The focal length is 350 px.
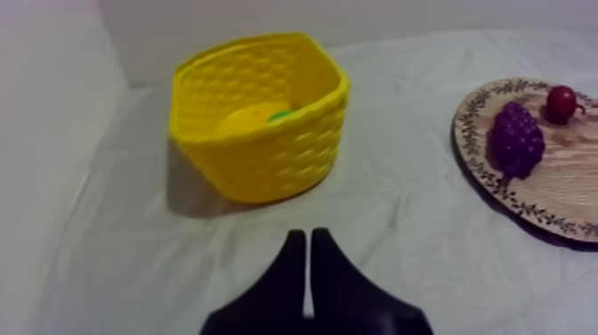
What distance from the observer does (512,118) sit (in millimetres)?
352

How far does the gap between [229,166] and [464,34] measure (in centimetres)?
60.7

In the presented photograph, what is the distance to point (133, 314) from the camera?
0.307 m

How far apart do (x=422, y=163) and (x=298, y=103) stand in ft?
0.696

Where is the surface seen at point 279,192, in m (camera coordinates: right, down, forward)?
(-0.021, 0.024, 0.377)

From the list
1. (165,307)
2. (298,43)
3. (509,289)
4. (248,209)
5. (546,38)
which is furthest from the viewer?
(546,38)

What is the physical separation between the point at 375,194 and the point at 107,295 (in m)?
0.327

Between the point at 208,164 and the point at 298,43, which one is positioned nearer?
the point at 208,164

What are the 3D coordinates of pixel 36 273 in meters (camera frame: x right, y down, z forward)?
(-0.347, 0.136, 0.342)

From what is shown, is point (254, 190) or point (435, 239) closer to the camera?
point (435, 239)

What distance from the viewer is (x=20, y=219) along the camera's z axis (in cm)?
33.6

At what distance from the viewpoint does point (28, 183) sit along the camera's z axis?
1.179ft

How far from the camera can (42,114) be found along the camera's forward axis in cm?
40.0

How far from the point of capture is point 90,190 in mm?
469

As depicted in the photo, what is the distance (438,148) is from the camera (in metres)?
0.412

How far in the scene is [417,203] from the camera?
357mm

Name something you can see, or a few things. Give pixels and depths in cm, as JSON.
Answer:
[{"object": "yellow basket", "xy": [267, 155], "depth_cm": 33.1}]

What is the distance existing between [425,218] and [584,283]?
0.190m
